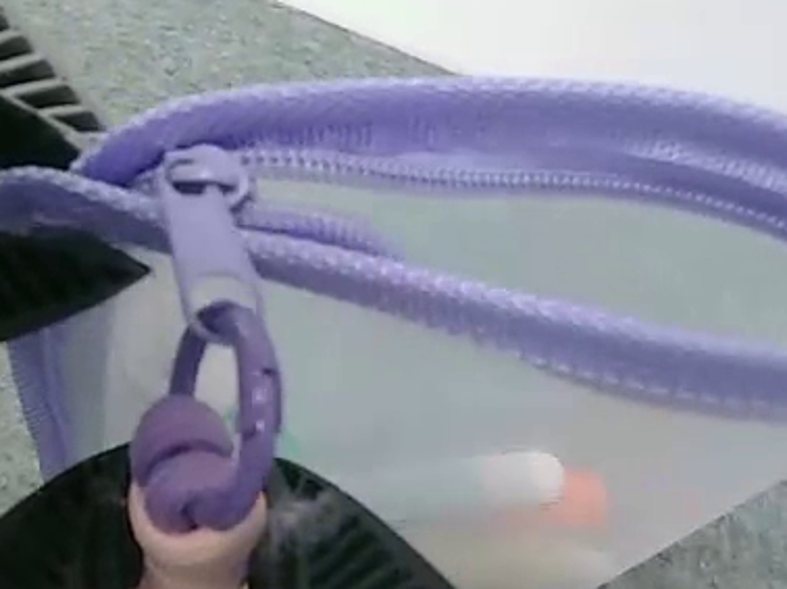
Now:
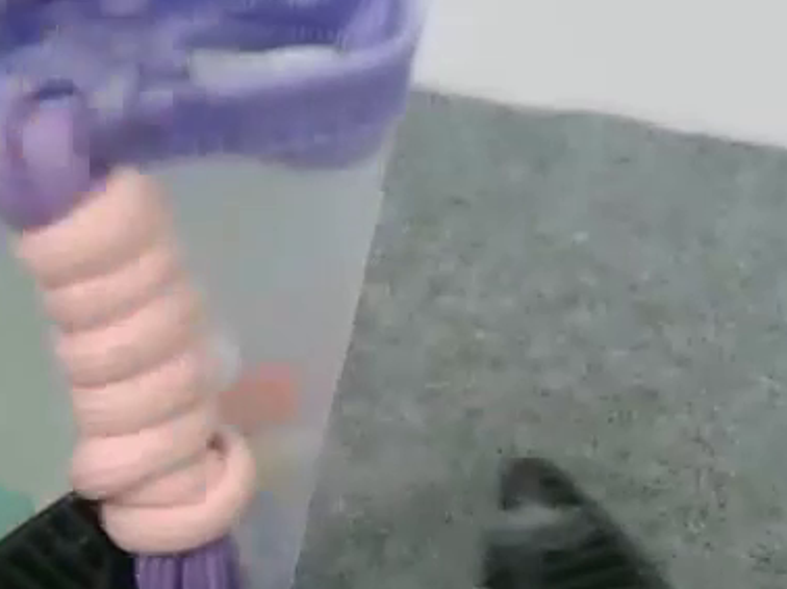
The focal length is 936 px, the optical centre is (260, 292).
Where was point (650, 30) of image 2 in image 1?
[774, 102]
